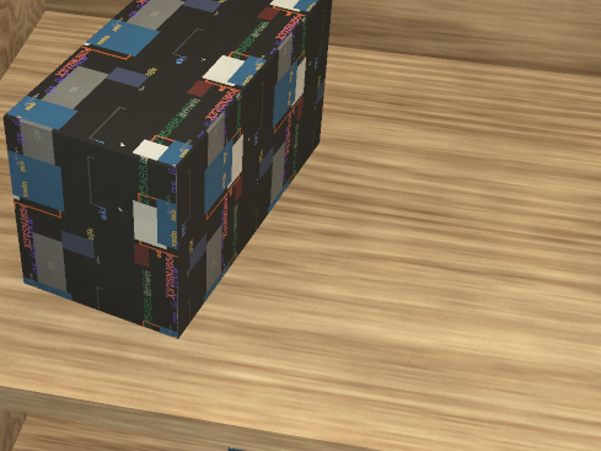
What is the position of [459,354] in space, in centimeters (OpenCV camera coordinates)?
(5.6, 4.6, 41.7)

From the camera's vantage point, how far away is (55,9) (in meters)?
0.586

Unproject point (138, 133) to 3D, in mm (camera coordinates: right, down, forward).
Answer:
(-53, -30, 377)

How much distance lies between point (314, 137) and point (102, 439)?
0.247 m

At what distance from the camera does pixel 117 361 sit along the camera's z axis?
0.403m

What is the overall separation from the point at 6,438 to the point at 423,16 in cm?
31.6

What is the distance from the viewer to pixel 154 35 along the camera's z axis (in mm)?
425

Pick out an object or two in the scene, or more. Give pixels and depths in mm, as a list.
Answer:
- box [168,139]: 375 mm

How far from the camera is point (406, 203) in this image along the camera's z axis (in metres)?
0.483

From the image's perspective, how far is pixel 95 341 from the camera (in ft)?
1.347

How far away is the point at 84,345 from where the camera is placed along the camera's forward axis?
1.339 ft

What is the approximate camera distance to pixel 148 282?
0.401 meters

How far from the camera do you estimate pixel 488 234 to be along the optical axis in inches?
18.52
